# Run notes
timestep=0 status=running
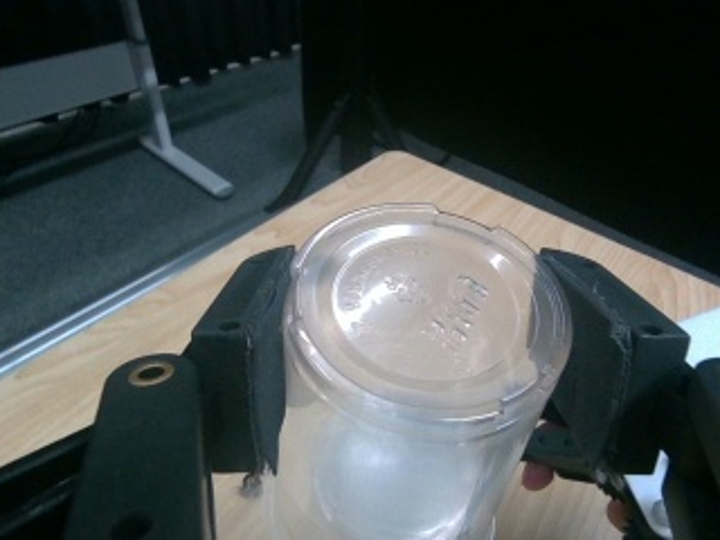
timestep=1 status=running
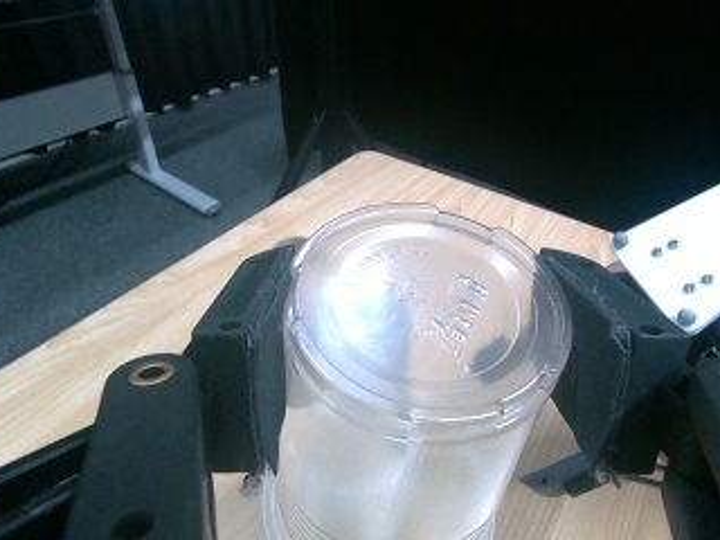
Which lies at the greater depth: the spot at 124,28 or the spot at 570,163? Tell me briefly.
Probably the spot at 124,28.
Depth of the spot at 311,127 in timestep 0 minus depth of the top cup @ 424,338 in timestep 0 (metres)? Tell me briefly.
About 1.64 m.
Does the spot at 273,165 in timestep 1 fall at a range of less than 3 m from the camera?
yep
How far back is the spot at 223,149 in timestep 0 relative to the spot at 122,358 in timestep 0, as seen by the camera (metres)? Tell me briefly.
1.41 m.
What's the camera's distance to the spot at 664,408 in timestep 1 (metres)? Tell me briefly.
Maybe 0.07 m.
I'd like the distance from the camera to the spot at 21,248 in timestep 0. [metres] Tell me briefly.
Looks like 1.36 m.
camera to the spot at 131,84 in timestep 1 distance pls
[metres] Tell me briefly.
About 1.58 m.
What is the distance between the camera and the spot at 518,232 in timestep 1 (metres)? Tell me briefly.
0.57 m or so.
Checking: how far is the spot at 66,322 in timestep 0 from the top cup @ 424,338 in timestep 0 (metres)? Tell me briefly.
Somewhere around 1.29 m.
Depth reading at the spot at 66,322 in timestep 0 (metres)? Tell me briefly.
I'd estimate 1.17 m.
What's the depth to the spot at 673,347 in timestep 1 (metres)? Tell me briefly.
Roughly 0.07 m from the viewpoint.
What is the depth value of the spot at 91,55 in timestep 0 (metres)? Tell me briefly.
About 1.42 m from the camera.
